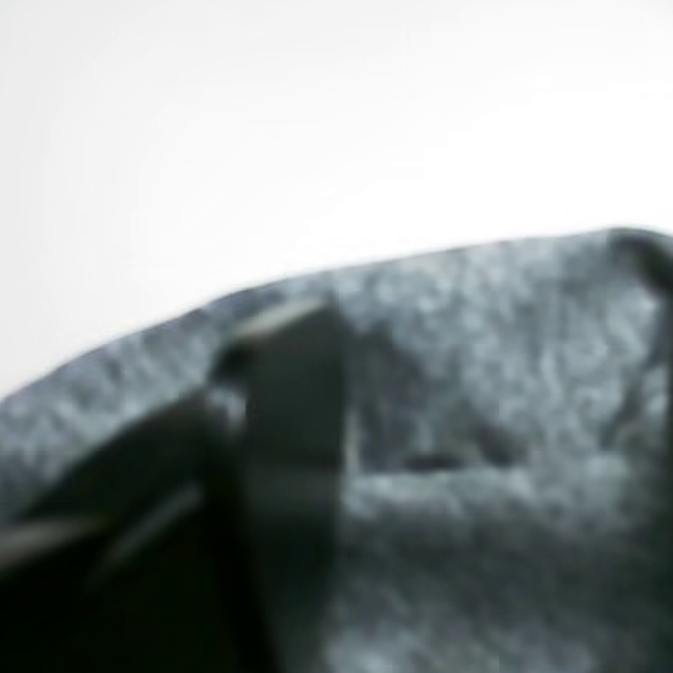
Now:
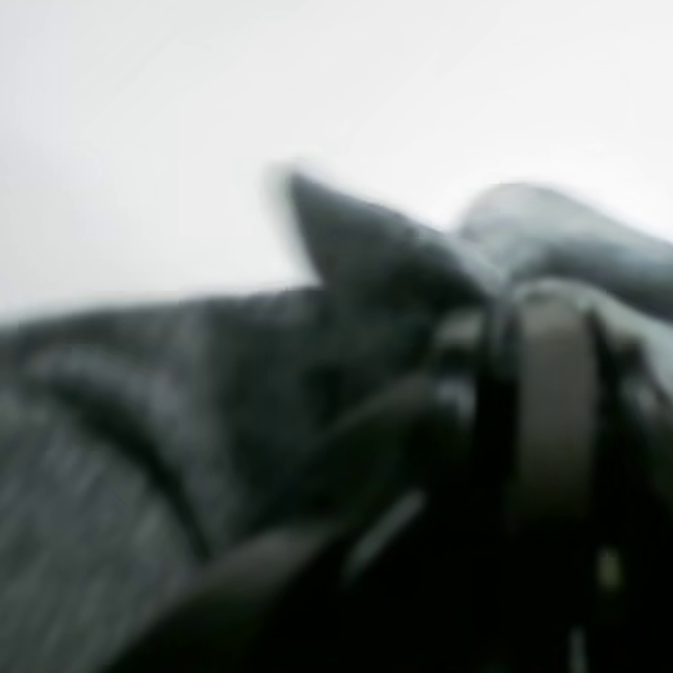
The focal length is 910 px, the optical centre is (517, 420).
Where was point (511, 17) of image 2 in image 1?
[189, 210]
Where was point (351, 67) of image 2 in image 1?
out of view
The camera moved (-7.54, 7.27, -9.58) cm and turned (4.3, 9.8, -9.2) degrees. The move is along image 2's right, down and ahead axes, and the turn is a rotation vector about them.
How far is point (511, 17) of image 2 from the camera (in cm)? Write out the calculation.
Match in image 1: (189, 210)
Lens distortion: small
Without the rotation = (189, 210) rotated by (-4.3, -9.8, 9.2) degrees = (44, 202)
Shift in x = 44 - 511 = -467 px
Pixels from centre = 44 - 517 = -473 px
Depth = (focal length * move right - pixels from centre * move ahead) / shift = (910 * (-7.54) - (-473) * (-9.58)) / (-467) = (-6861.4 - 4531.34) / (-467) = -11392.74 / (-467) = 24.4 cm
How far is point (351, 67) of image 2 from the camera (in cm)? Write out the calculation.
Match in image 1: out of view, so can't triangulate
Estimated depth ≈ 22.5 cm
